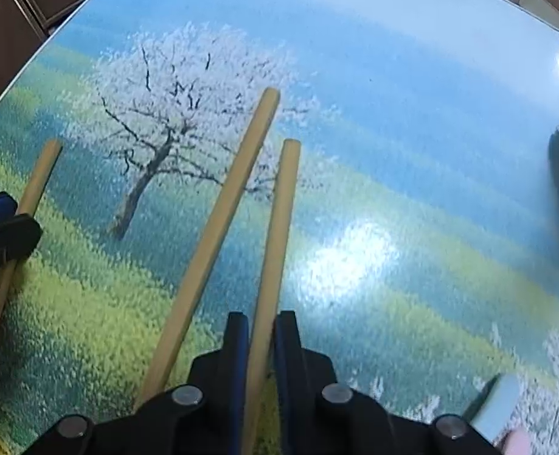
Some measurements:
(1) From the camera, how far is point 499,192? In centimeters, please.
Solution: 14.4 cm
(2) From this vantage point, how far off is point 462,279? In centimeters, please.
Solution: 13.3 cm
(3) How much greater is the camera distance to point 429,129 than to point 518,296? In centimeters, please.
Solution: 2.5 cm
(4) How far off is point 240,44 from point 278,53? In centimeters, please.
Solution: 2.1 cm
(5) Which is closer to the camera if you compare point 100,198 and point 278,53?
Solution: point 100,198
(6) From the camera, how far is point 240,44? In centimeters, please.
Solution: 17.2 cm
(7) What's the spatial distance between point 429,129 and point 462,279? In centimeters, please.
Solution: 6.8 cm
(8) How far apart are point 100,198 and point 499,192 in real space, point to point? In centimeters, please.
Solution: 17.4 cm
